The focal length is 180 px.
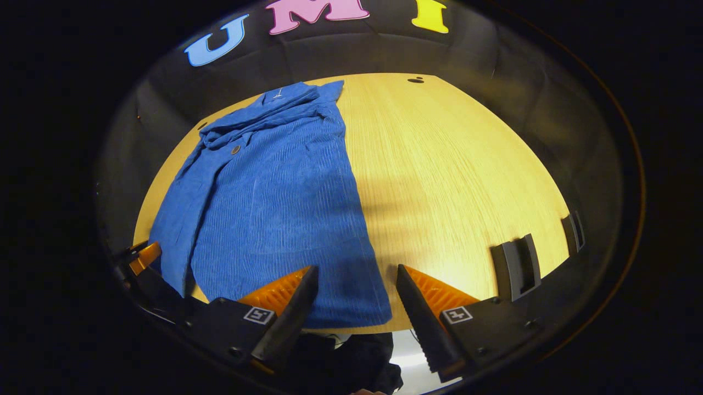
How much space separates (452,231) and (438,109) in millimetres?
298

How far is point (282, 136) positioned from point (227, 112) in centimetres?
53.5

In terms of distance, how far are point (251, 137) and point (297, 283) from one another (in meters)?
0.308

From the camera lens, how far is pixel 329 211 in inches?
6.99

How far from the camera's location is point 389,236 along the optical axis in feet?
0.529

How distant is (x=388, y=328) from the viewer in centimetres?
11.3

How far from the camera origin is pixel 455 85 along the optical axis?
51.9cm

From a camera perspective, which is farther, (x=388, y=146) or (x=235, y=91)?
(x=235, y=91)

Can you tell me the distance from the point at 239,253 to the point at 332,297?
0.367 ft

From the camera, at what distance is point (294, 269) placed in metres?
0.145

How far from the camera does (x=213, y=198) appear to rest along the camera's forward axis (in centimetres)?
18.5

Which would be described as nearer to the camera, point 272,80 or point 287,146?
point 287,146

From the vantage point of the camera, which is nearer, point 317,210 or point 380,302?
point 380,302

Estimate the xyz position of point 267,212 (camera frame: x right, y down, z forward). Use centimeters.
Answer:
(-9.8, 1.3, 18.2)

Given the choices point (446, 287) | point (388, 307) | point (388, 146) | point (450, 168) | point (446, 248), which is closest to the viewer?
point (446, 287)

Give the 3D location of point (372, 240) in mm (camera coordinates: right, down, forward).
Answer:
(18, 40, 161)

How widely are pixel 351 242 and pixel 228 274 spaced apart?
14.3 cm

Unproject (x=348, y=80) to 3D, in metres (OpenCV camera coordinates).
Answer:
(-0.019, -0.468, 0.453)

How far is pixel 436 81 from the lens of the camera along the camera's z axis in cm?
42.9

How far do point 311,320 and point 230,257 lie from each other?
11.5cm

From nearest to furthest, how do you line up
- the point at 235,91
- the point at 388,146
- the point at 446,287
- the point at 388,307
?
the point at 446,287, the point at 388,307, the point at 388,146, the point at 235,91

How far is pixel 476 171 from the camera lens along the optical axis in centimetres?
19.2

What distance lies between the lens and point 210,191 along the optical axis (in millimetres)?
178
